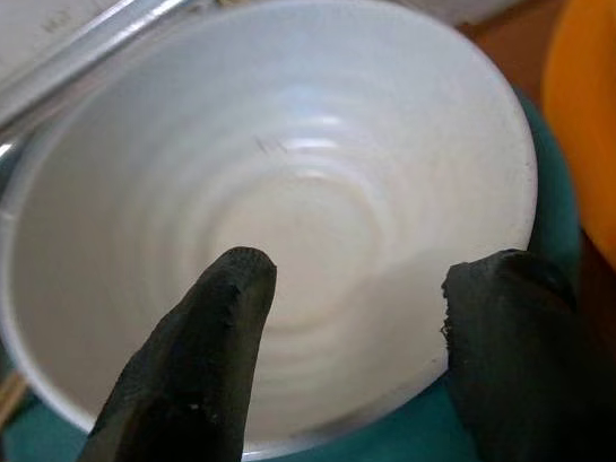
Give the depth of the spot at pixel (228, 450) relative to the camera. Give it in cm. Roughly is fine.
7 centimeters
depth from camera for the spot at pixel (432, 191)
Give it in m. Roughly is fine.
0.16 meters
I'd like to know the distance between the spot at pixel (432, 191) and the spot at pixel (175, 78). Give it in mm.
115 millimeters
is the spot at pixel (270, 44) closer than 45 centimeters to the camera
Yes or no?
yes
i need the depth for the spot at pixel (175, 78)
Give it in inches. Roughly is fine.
7 inches
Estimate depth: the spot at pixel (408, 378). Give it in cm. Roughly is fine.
11 centimeters
